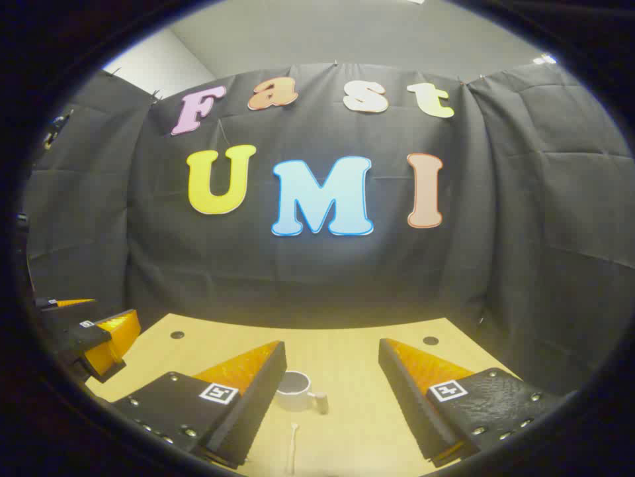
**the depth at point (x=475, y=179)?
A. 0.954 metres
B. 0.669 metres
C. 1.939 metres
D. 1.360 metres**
B

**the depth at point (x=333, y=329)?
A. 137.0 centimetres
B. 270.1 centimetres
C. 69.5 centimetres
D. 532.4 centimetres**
C

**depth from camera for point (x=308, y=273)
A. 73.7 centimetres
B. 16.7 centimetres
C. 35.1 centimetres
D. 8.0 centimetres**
A

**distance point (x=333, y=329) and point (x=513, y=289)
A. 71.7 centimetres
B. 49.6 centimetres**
A

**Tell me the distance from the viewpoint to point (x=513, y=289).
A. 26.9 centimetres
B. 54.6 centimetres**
B

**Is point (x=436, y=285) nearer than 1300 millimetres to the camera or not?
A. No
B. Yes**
B

